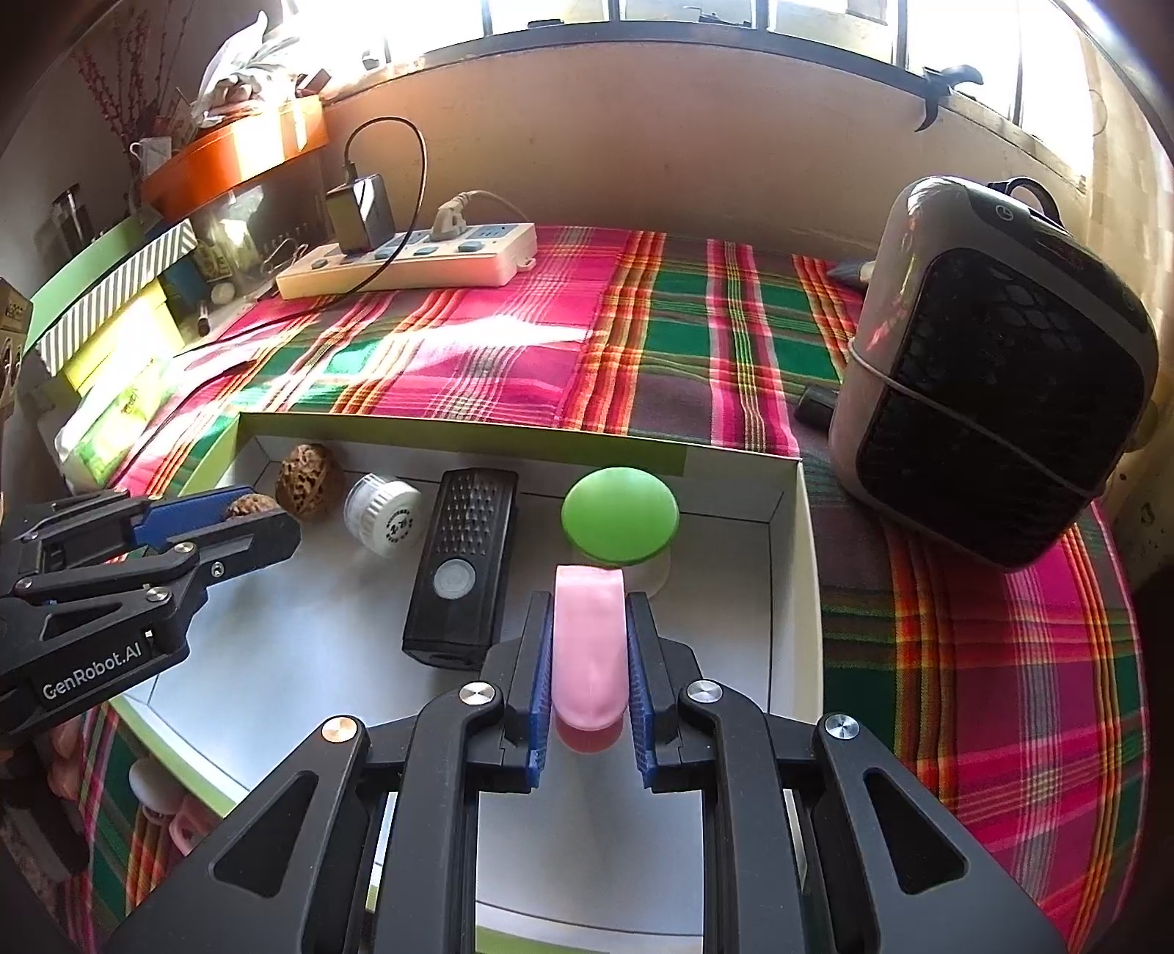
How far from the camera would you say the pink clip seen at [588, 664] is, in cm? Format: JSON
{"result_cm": 9.9}

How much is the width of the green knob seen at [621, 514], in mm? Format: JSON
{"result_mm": 32}

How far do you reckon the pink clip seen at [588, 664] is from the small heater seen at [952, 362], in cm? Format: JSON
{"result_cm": 13.3}

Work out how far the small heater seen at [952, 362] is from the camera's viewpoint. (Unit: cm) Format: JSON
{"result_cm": 9.6}

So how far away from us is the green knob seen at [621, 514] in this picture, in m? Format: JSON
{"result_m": 0.125}

